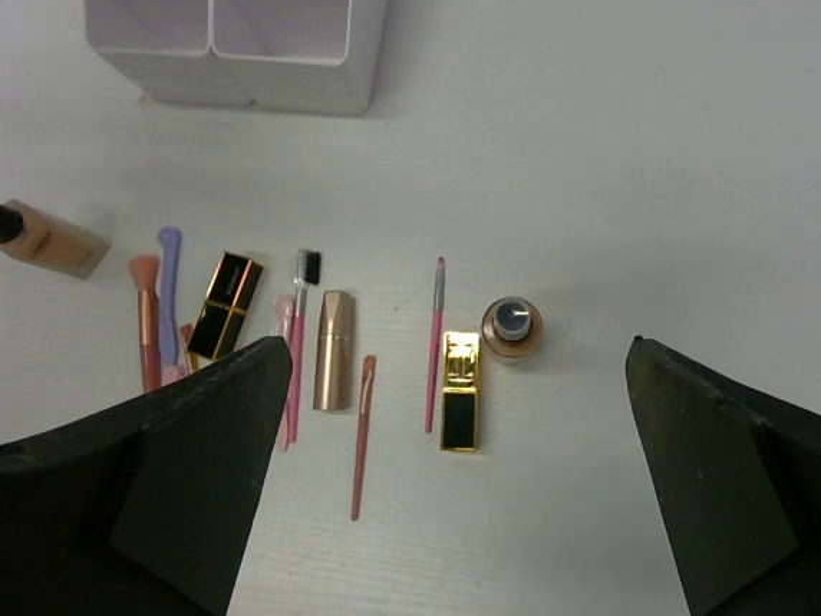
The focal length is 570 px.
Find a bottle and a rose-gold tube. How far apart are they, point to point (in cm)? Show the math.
Bottle: at (36, 239), depth ≈ 36.5 cm
Rose-gold tube: at (336, 320), depth ≈ 37.9 cm
Gap in the image plane ≈ 20.2 cm
Depth gap = 37.9 − 36.5 = 1.4 cm
Total distance = √(gap in the image plane² + depth gap²) = √(20.2² + 1.4²) = 20.2 cm
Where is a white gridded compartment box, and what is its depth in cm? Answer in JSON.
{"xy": [221, 16], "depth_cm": 37.5}
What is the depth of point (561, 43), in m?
0.430
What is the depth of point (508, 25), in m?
0.439
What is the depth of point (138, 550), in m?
0.081
